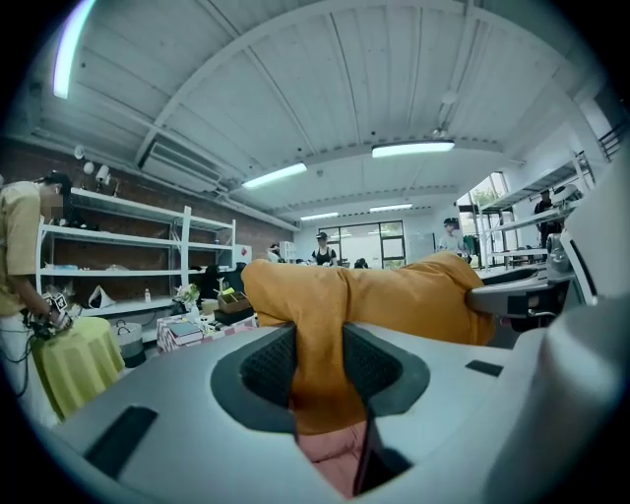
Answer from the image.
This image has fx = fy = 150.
Along the viewing direction, how far away is the spot at (184, 259) (feet)? Number only.
5.8

Along the viewing direction, how far away is the spot at (383, 219) (feet)? Number only.
16.4

Along the viewing direction, how far away is the spot at (310, 130) (feet)? Number only.
5.7

Along the viewing direction, how far away is the spot at (190, 333) (feet)? Number only.
2.1

Along the viewing direction, how far away is the spot at (233, 224) (feet)? Number only.
8.8

Along the viewing direction, how far away is the spot at (394, 148) (feet)? Number only.
5.3

Tell me the distance from the viewpoint to the spot at (197, 234). Report lengths in feet. Number only.
8.1

Measure the straight-line distance from the spot at (190, 333) to the spot at (184, 259). Report lengths in feet. Number only.
5.5

